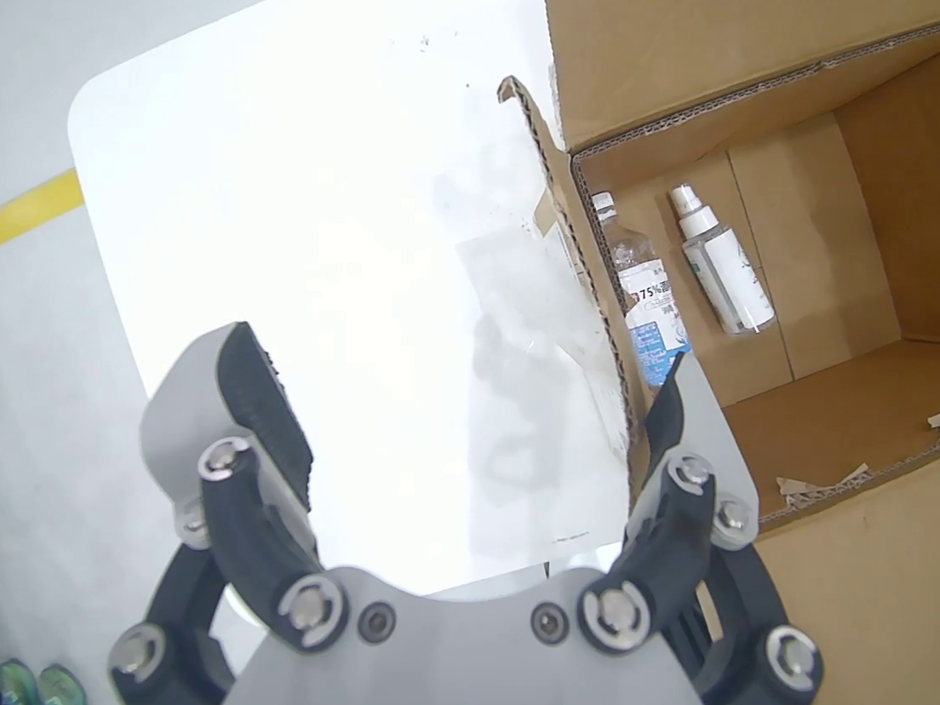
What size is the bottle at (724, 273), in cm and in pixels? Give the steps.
Physical size: about 13.9 cm
Endpoints: (679, 185), (755, 332)
Apparent size = sqrt((755 - 679)^2 + (332 - 185)^2) = 165 px
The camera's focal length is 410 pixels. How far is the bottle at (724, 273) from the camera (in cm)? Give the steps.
Depth = focal length * physical size / apparent size = 410 * 13.9 / 165 = 34.5 cm
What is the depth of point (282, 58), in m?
0.371
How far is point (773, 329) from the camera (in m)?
0.363
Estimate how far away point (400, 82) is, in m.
0.369
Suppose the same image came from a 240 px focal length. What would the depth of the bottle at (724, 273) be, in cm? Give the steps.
Depth = focal length * physical size / apparent size = 240 * 13.9 / 165 = 20.2 cm
